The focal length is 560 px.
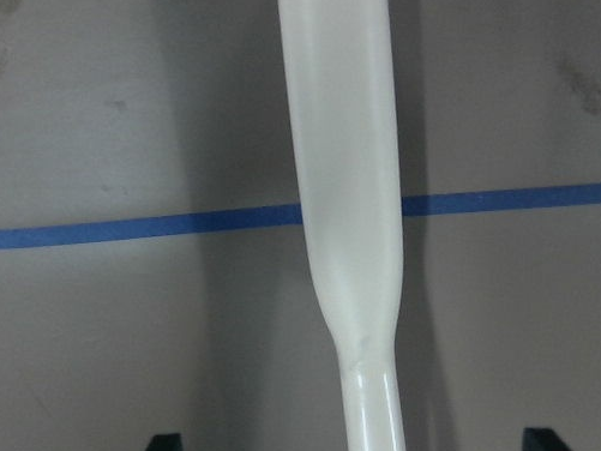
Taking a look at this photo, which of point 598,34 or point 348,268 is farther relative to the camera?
point 598,34

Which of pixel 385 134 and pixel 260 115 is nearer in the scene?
pixel 385 134

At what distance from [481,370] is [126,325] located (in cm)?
18.5

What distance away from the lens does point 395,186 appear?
0.695 ft

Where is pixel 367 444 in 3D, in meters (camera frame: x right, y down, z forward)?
(0.028, 0.092, 0.230)

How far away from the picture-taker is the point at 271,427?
0.975ft

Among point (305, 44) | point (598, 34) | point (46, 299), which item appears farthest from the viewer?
point (46, 299)

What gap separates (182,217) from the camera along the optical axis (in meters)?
0.270

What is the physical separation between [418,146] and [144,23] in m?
0.135

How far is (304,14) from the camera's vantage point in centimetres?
19.5

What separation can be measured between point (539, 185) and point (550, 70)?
5.2 cm

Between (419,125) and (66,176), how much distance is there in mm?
168

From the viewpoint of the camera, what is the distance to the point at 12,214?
0.271 metres

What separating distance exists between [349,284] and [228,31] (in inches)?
4.91

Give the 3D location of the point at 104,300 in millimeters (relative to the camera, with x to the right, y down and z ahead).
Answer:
(-99, 38, 281)

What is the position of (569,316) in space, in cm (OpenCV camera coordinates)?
(13.6, 4.6, 28.0)

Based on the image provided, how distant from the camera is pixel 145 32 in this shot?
9.87 inches

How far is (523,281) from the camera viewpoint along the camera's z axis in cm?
27.5

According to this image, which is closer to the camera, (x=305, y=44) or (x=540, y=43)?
(x=305, y=44)

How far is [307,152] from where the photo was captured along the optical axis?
208 millimetres

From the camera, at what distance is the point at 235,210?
0.269 meters

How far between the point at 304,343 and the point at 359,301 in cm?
7.5

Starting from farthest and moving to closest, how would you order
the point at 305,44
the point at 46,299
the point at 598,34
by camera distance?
the point at 46,299 > the point at 598,34 > the point at 305,44
